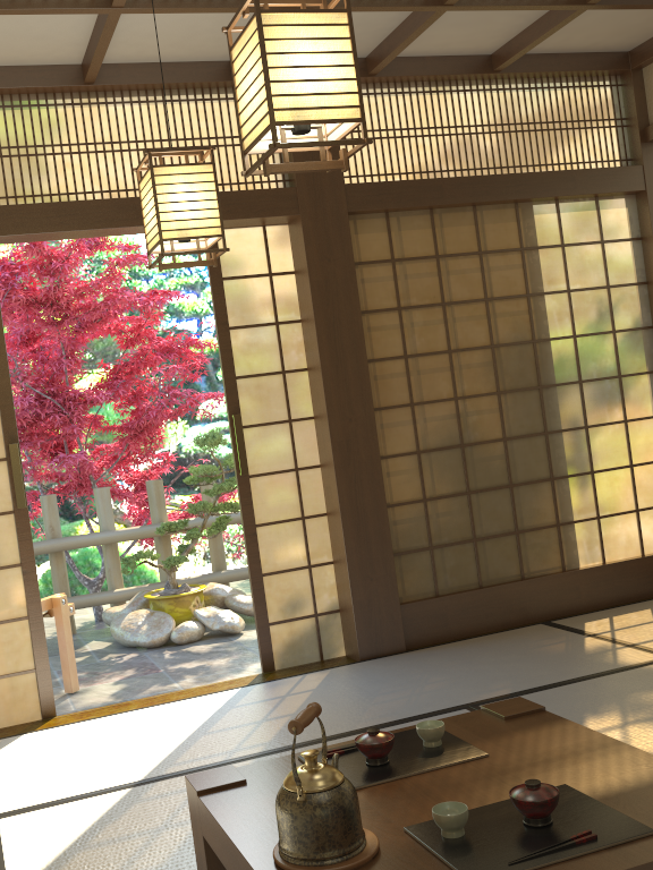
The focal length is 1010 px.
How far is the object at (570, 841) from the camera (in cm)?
193.1
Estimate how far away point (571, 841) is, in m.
1.914
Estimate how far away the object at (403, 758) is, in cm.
256.6
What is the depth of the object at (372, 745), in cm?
252.4
